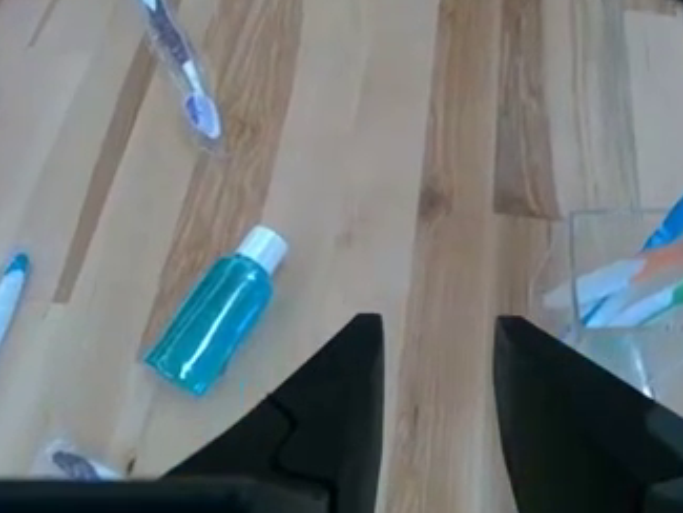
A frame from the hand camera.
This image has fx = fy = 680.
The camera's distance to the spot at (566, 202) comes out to 39.7 centimetres.
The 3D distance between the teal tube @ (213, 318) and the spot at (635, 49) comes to 33.5 centimetres.
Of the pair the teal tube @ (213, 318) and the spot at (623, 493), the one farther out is the teal tube @ (213, 318).
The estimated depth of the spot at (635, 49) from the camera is 45.2 centimetres.
